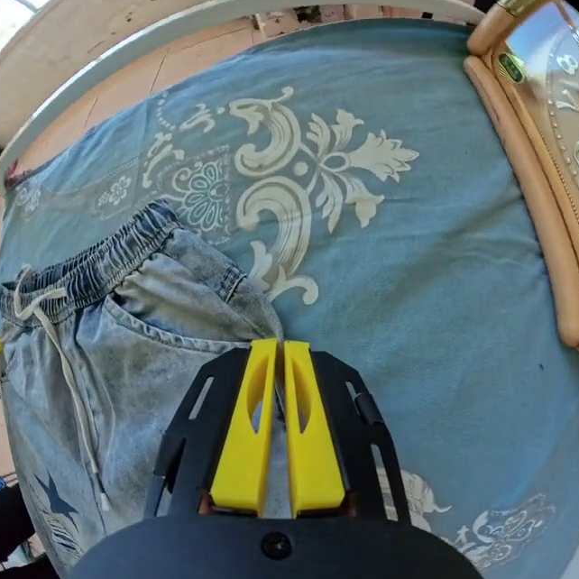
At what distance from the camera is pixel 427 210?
6.46 inches

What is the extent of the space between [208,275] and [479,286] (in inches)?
7.38

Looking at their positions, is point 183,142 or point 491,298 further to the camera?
point 183,142

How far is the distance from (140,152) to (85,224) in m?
0.095

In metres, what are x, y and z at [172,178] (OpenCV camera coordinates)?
(-0.101, -0.105, 0.206)

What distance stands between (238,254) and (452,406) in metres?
0.180

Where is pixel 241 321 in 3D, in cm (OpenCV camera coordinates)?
(-3.1, 2.0, 16.2)

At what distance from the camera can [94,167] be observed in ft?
0.776

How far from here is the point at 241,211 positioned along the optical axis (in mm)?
186

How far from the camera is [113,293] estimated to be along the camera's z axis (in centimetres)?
17.9

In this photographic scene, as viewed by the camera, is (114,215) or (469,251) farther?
(114,215)

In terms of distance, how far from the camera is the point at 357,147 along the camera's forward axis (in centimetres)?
18.3

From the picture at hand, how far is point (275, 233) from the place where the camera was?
0.178m

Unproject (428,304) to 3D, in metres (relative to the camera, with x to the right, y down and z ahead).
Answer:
(0.091, 0.006, 0.152)

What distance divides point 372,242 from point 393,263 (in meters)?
0.020

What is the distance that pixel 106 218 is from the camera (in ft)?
0.700

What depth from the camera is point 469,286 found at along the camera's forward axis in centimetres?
15.0

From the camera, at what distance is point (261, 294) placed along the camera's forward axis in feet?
0.537

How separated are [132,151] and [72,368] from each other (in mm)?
231

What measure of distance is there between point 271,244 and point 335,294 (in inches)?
2.19
